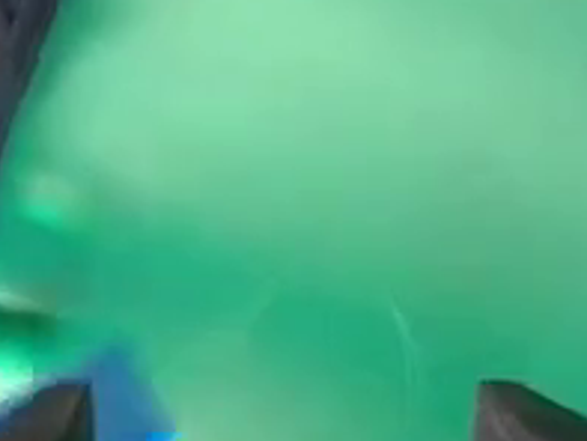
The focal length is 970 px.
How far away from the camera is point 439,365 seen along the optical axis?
0.749ft

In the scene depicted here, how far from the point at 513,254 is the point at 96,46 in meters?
0.26

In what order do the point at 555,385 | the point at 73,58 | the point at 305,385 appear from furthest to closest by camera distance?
the point at 73,58 > the point at 305,385 > the point at 555,385

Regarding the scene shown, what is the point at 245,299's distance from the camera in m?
0.29

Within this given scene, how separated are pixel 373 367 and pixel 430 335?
2.0 centimetres

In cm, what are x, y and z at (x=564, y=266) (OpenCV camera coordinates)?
(5.6, 1.0, 20.7)

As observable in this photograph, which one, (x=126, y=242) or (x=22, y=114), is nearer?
(x=126, y=242)

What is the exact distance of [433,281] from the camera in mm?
236

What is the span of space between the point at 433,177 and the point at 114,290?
6.34 inches

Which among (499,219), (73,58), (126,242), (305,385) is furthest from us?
(73,58)

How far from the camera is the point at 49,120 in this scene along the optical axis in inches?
17.57

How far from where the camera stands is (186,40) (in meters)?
0.36

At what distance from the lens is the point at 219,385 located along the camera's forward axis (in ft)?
0.97

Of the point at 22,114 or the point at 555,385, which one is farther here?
the point at 22,114

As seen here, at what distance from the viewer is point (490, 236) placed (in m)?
0.22

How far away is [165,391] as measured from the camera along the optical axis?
319mm

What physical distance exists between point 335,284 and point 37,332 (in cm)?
19.1

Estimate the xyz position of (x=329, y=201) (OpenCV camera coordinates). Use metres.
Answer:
(0.009, -0.005, 0.274)

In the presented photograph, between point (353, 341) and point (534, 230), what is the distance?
0.199 feet

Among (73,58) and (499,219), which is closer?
(499,219)

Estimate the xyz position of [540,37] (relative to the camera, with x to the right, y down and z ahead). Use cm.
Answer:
(5.5, -4.1, 22.7)

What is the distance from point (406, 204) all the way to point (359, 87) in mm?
42

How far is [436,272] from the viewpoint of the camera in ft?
0.77
